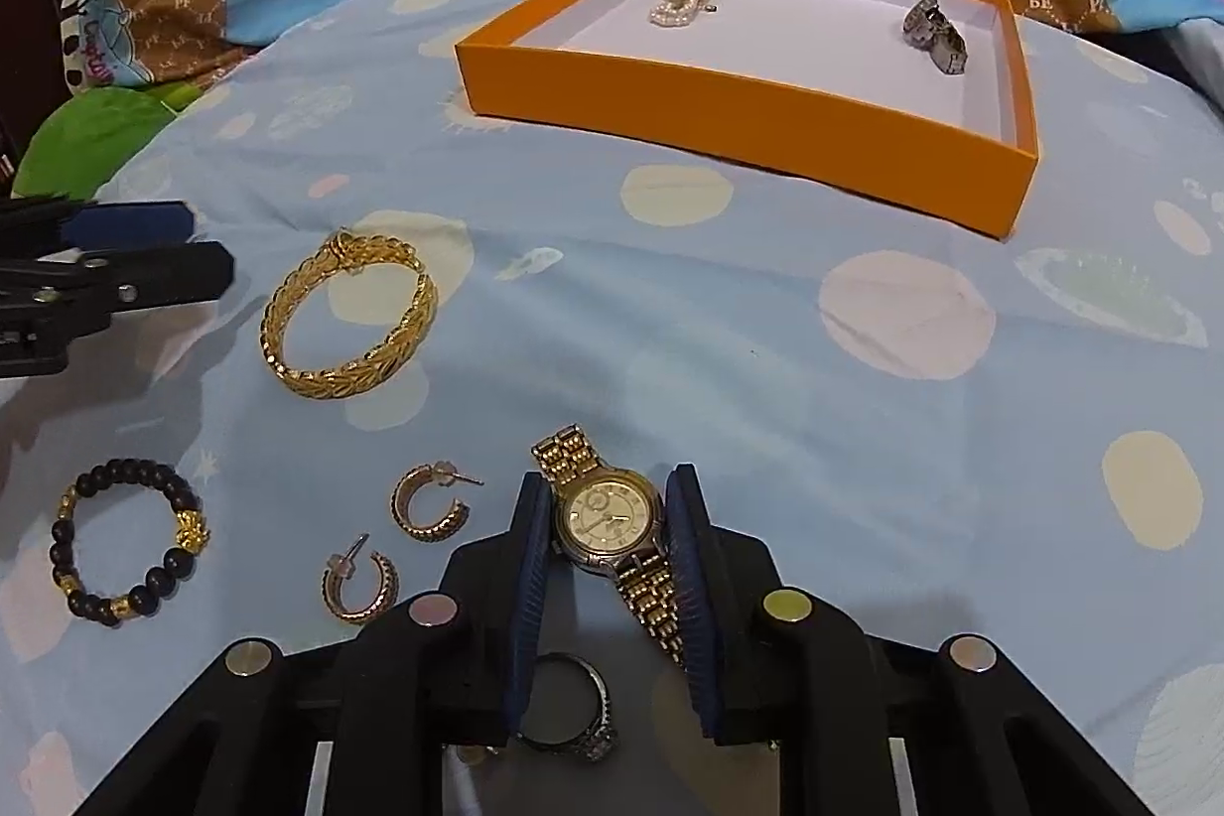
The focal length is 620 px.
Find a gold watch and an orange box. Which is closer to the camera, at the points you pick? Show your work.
Gold watch: pixel (607, 509), depth ≈ 12.1 cm
Orange box: pixel (617, 74), depth ≈ 19.1 cm
Compare the depths: 12.1 < 19.1
Closer: gold watch
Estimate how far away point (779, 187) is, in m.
0.184
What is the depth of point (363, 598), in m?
0.116
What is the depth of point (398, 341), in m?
0.161
